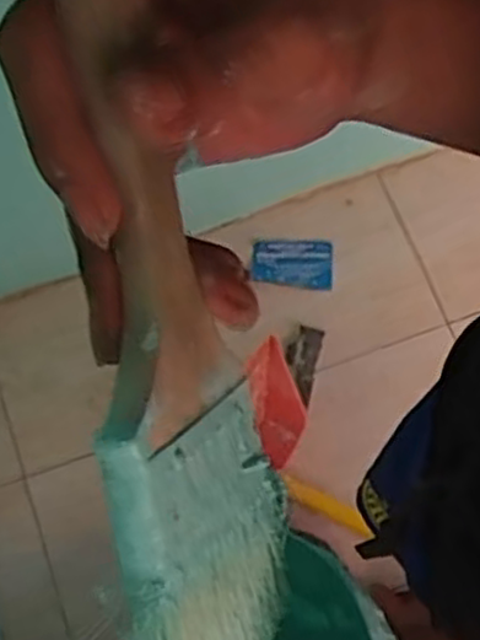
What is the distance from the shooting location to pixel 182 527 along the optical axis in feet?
0.628

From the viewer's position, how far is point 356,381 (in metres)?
1.518

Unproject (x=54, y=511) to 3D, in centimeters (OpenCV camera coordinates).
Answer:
(-33.3, 34.5, 151.0)

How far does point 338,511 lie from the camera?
1.408m

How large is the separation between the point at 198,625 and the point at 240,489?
0.131 ft

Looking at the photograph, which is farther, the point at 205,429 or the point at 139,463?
the point at 205,429

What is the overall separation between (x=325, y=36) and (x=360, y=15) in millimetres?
25

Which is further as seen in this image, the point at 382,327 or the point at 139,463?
the point at 382,327

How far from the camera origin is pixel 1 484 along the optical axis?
153.7cm

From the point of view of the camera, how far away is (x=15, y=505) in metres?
1.522

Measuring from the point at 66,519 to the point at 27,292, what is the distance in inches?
17.05

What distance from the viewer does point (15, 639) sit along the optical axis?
1459 millimetres

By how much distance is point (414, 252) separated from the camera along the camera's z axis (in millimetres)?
1599

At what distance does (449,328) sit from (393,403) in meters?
0.202

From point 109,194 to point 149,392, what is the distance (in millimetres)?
44

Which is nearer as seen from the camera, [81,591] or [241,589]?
[241,589]

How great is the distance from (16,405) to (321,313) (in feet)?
1.927

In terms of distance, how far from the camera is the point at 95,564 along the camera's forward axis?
4.832ft

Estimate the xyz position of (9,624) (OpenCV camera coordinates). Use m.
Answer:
(-0.410, 0.541, 1.476)

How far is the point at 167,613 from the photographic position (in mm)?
185

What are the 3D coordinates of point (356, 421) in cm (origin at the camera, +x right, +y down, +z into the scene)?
(20.8, 18.3, 149.2)

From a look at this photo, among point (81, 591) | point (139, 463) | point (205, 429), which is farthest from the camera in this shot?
point (81, 591)

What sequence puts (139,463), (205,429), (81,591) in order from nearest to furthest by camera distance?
1. (139,463)
2. (205,429)
3. (81,591)
